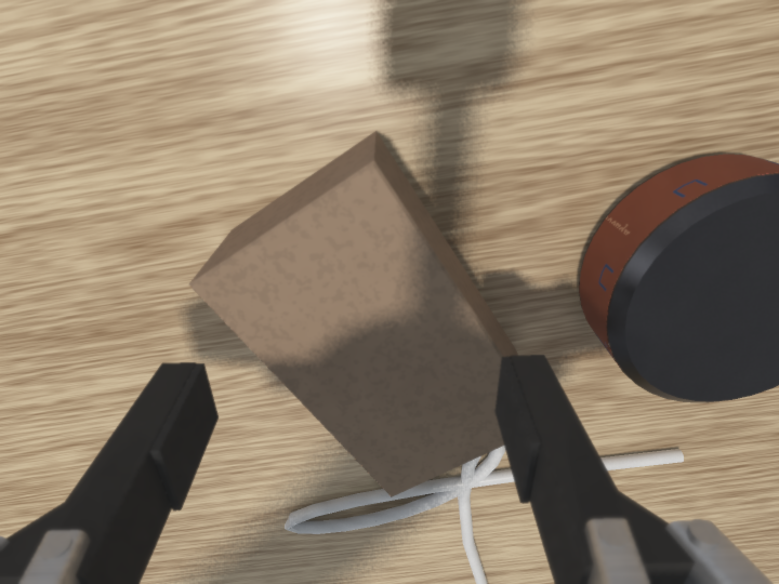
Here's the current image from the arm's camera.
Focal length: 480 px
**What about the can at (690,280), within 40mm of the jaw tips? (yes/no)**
No

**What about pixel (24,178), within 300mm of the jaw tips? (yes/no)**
Yes

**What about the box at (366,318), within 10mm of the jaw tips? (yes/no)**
No

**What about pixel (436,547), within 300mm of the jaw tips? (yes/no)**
Yes

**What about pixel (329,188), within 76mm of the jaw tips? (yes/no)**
Yes

